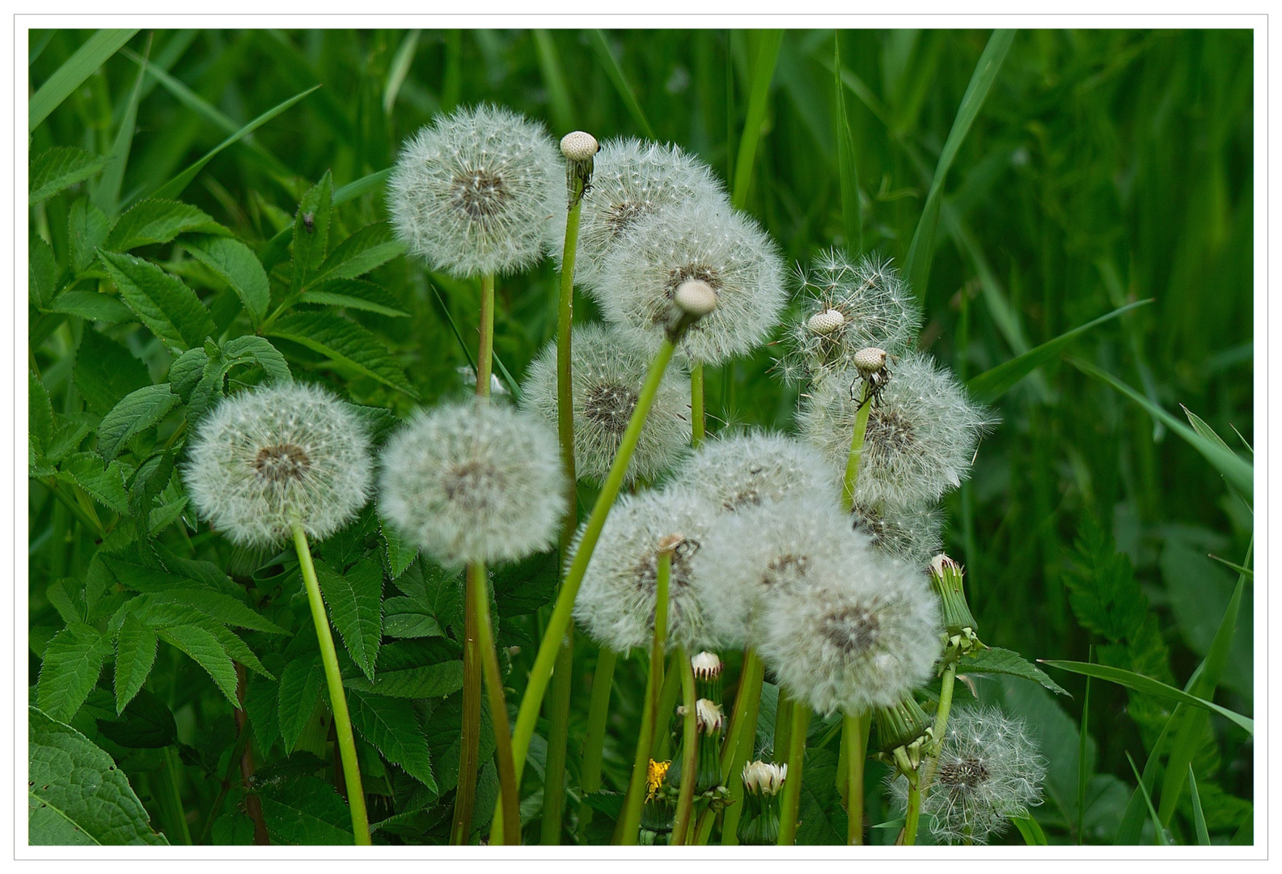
Input: The green grass blade seen at (950, 153) — depth? [cm] Round it. Number only.
Output: 49
Input: Let me know the depth of the green plant stalk seen at (565, 540). [cm] Round it. Number only.
Output: 45
